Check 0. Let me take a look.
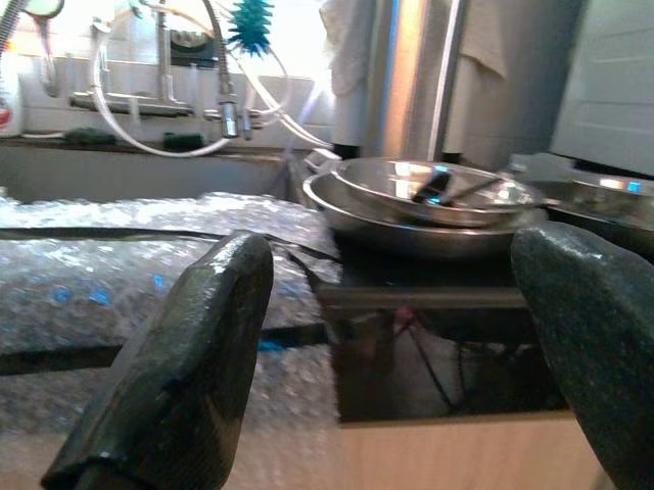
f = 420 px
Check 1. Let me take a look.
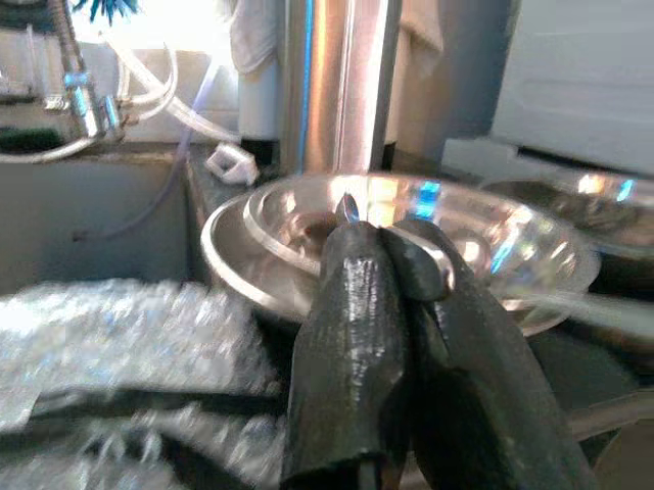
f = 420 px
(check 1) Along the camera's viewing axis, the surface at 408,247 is 73 mm out.
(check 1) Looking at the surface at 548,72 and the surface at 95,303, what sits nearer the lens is the surface at 95,303.
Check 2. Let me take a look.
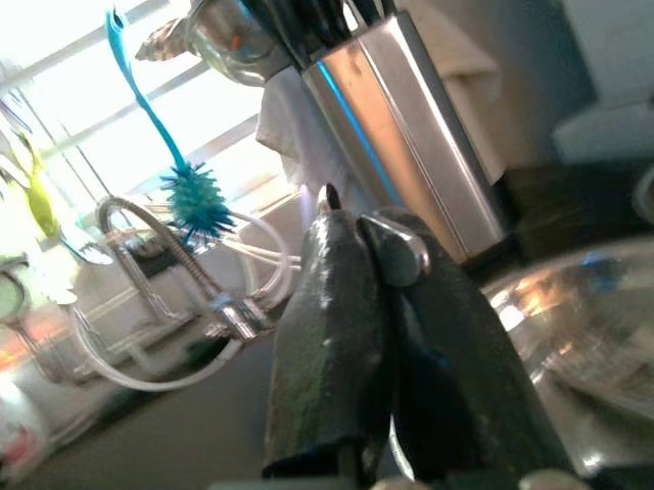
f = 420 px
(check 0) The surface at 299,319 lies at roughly 204 mm from the camera.
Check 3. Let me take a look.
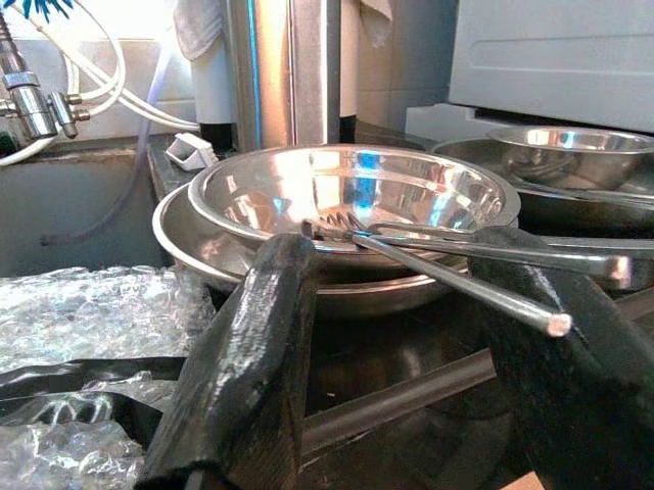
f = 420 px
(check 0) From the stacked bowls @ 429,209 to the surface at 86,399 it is 210 mm.
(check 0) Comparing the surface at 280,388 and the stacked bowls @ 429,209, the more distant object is the stacked bowls @ 429,209.
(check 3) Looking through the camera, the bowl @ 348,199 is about 227 mm away.
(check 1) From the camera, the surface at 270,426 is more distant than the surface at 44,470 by 31 mm.
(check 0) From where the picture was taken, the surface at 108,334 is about 198 mm away.
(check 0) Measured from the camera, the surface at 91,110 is 637 mm away.
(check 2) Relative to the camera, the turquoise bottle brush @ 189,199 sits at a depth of 404 mm.
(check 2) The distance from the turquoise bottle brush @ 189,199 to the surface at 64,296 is 288 mm.
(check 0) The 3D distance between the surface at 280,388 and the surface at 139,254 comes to 100 mm.
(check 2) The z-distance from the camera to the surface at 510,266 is 347 mm.
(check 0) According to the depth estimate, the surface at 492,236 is 242 mm from the camera.
